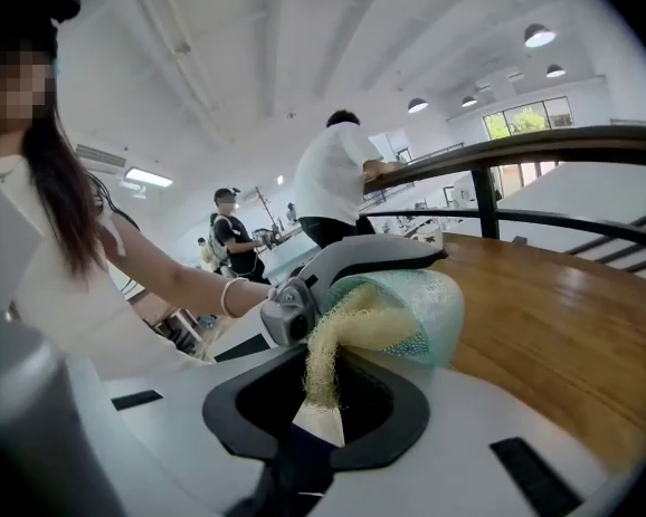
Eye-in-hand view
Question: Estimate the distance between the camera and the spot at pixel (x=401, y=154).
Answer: 384.0 centimetres

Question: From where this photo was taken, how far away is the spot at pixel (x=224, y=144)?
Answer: 295.4 centimetres

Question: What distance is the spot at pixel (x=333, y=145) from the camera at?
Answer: 82.3 centimetres

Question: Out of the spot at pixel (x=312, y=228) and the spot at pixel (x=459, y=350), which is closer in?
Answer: The spot at pixel (x=459, y=350)

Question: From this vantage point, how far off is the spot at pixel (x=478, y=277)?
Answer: 32.7 centimetres

